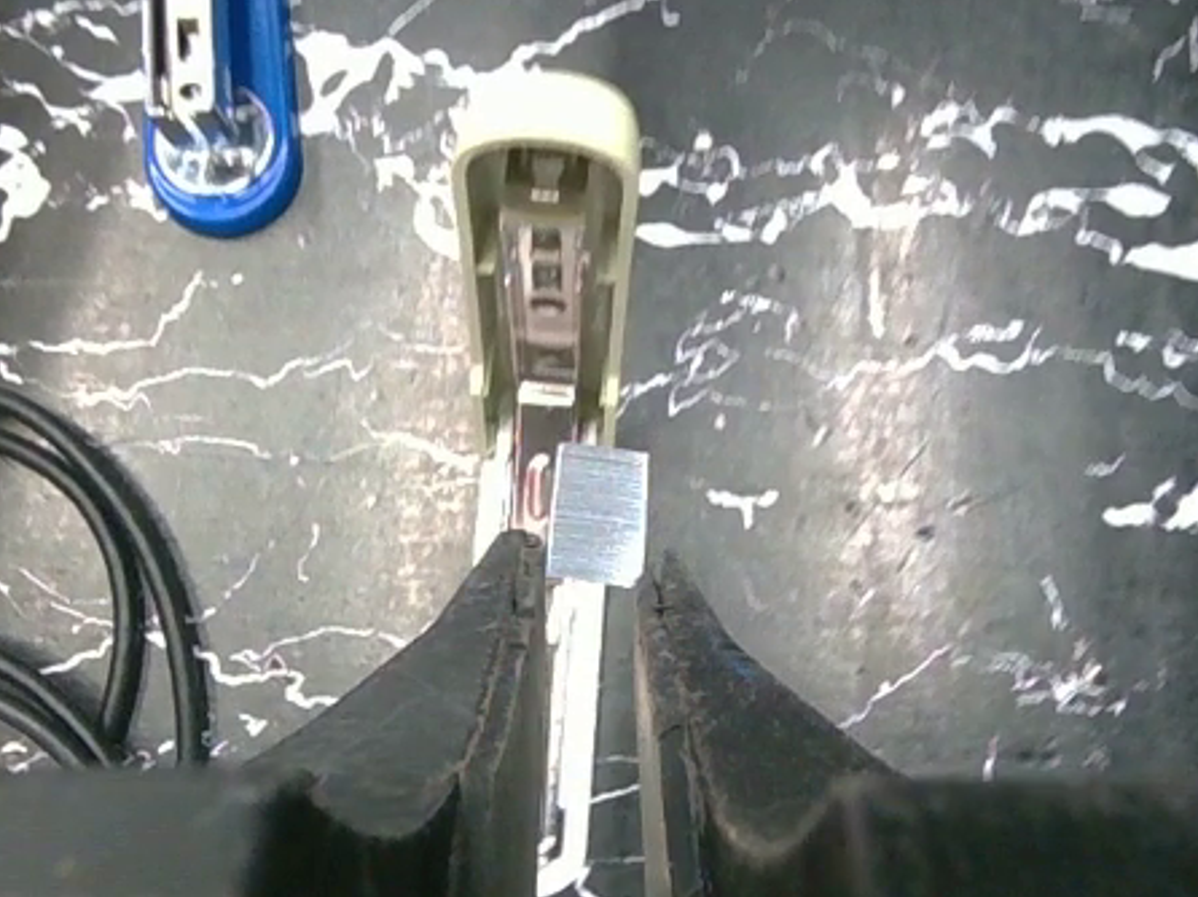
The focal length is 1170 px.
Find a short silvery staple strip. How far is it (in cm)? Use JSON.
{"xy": [597, 514], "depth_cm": 15.0}
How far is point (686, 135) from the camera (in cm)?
29.3
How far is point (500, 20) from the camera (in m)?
0.298
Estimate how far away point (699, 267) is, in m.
0.286
